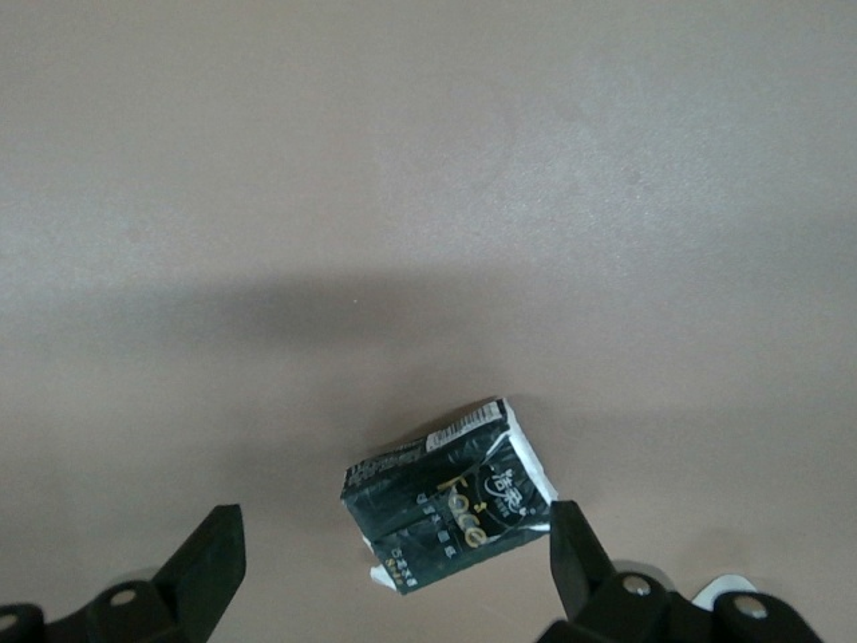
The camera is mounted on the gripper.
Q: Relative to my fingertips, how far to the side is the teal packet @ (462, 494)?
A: right by 0.023 m
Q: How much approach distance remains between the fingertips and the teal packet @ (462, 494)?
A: 0.031 m
